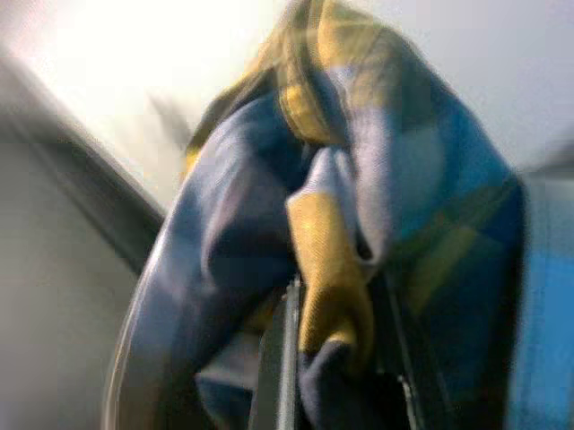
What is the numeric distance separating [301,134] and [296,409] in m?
0.067

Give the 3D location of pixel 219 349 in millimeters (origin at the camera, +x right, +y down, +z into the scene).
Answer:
(-19, 37, 99)

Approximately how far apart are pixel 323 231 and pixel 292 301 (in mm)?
19

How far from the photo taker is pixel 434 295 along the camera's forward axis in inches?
3.60

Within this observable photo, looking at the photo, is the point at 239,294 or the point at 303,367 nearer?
the point at 303,367

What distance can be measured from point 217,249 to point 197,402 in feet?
0.138

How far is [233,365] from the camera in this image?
9.7cm

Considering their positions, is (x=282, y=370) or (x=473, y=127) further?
(x=473, y=127)

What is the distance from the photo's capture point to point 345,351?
0.217ft

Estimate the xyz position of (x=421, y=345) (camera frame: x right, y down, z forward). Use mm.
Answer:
(24, 24, 67)

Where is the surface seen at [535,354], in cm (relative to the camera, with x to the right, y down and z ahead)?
(5.4, 3.1, 8.1)

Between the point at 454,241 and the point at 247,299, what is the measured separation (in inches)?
2.23

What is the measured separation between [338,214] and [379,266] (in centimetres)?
1.3

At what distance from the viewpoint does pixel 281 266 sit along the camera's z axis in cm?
10.0

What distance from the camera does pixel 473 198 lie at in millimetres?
95

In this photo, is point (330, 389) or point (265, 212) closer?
point (330, 389)

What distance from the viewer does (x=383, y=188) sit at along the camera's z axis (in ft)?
0.243

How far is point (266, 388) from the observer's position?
6.4 cm

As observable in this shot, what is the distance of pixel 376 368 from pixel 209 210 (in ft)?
0.192

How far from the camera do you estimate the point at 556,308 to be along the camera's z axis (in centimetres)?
8.3

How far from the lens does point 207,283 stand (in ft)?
0.322
